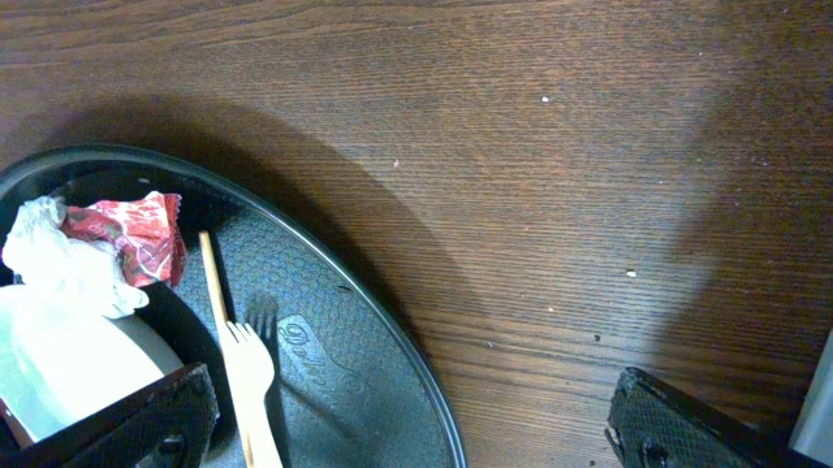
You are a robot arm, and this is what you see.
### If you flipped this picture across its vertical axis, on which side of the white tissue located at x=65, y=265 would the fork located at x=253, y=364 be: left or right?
left

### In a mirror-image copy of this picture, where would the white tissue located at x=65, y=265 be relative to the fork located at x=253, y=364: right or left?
right

